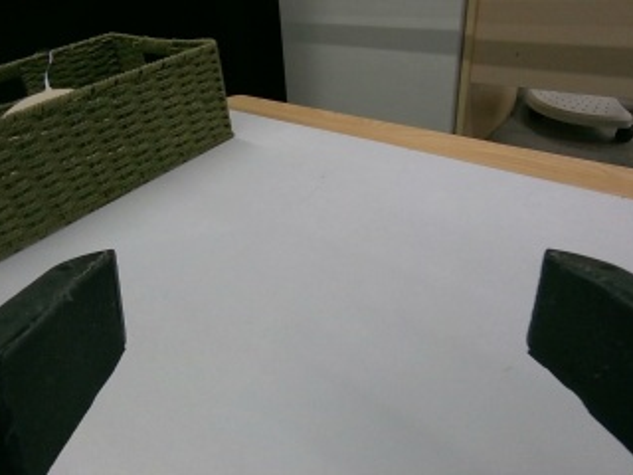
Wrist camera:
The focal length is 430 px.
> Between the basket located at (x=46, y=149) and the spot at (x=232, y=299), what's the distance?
0.241 metres.
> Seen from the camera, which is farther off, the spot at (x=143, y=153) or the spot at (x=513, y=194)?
The spot at (x=143, y=153).
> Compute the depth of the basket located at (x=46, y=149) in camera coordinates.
0.388 metres.
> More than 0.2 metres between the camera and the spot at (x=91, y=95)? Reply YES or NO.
YES.
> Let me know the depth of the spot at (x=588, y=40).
1.214 metres.
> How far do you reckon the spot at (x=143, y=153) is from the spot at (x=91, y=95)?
0.081 metres.
